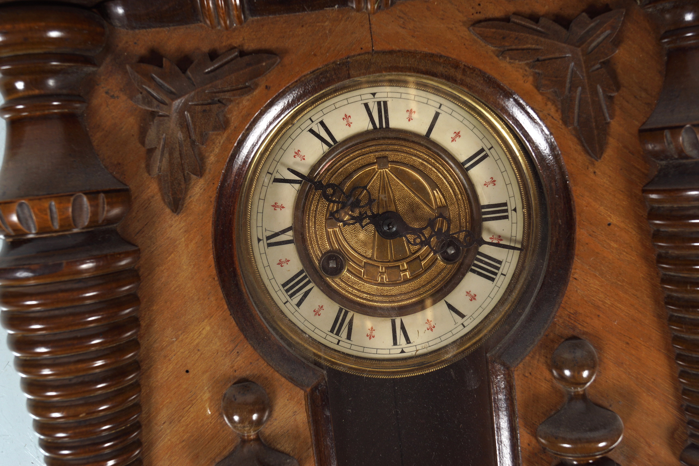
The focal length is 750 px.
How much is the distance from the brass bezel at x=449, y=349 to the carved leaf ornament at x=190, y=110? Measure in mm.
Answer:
About 180 millimetres.
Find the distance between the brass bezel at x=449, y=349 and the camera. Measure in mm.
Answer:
About 396 millimetres.
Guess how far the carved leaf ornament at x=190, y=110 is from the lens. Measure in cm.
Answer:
About 35.0 centimetres.
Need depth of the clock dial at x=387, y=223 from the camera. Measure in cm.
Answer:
About 38.3 centimetres.
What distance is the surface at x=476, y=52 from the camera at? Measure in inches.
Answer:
About 14.4 inches.
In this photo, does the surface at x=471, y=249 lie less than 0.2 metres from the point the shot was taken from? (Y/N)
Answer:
N.
